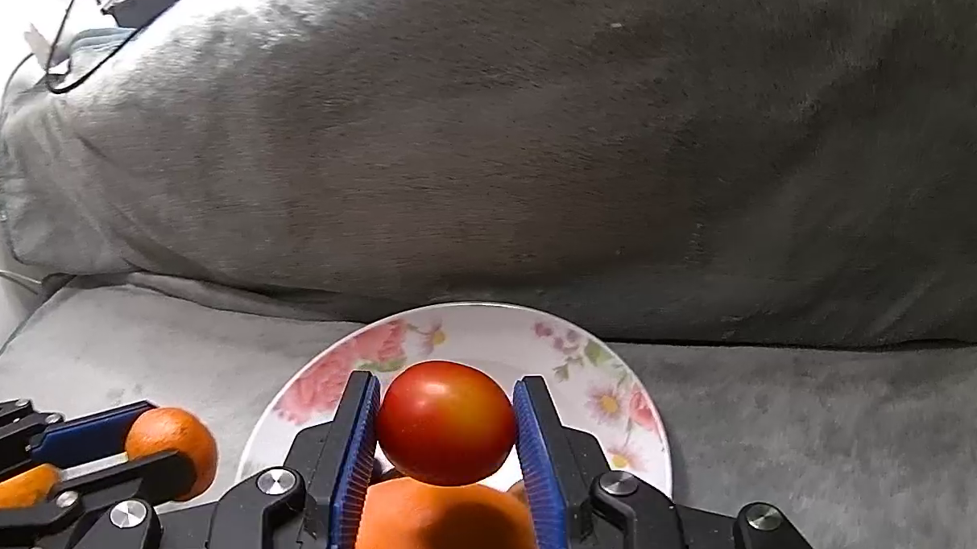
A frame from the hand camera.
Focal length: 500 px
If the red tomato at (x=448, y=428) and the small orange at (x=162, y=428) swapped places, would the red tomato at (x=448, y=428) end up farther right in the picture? no
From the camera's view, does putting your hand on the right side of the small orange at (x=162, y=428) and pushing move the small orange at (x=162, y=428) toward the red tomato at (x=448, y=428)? no
